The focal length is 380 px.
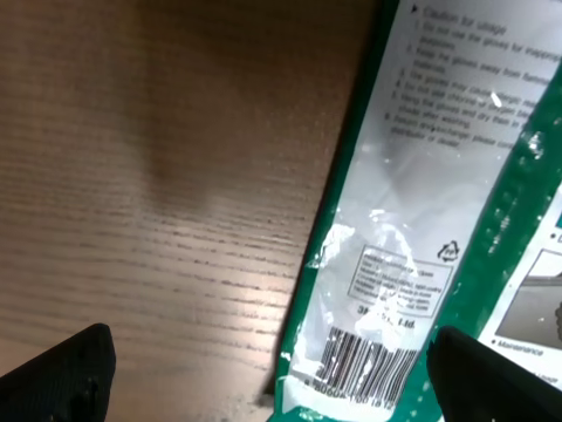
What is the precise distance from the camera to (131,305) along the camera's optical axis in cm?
15.1

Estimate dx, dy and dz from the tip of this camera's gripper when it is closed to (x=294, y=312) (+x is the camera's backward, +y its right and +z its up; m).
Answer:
(-0.055, 0.009, -0.006)

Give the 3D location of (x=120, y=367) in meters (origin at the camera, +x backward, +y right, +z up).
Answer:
(-0.162, -0.070, -0.068)

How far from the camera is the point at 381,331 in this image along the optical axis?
147mm

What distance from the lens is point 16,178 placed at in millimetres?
132

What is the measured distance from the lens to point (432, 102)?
0.394 feet

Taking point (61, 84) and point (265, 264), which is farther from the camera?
point (265, 264)

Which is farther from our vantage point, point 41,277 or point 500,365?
point 41,277

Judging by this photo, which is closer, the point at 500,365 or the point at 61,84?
the point at 500,365

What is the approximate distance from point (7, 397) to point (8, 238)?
10.0 centimetres

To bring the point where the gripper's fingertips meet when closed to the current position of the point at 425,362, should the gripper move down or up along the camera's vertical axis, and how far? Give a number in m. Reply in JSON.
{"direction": "down", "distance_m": 0.026}

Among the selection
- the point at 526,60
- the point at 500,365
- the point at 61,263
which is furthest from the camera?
the point at 61,263

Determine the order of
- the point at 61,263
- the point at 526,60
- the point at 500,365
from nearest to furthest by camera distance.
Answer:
the point at 500,365 < the point at 526,60 < the point at 61,263

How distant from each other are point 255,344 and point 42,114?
11.8cm

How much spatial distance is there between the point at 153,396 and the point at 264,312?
0.067 metres

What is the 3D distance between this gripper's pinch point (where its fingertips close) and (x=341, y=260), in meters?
0.055

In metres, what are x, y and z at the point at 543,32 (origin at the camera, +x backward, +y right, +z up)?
(-0.112, 0.077, 0.052)

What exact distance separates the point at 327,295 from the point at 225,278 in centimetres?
4.0

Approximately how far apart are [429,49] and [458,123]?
0.081 feet

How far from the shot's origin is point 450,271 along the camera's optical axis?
139mm

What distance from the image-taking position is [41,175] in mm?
132

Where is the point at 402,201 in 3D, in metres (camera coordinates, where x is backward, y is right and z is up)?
(-0.131, 0.041, 0.003)

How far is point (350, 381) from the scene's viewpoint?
154mm

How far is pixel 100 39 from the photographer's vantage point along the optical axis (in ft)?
0.387

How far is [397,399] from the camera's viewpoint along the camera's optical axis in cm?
15.6

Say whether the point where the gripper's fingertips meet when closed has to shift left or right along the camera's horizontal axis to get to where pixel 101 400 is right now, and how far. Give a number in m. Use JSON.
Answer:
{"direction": "left", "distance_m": 0.040}

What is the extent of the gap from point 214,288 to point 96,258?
0.047 m
